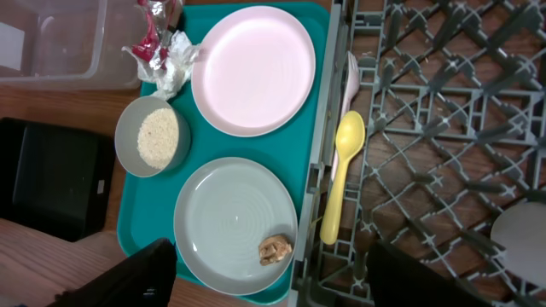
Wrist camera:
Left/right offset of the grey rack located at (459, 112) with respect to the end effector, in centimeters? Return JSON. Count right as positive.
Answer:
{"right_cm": 20.6}
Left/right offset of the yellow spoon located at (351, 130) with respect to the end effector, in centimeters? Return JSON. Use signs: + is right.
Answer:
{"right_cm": 8.8}
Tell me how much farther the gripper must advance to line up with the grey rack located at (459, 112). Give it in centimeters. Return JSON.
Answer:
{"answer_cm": 22.2}
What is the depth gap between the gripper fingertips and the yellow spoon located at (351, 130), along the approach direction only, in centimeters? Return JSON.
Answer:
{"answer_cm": 21.6}
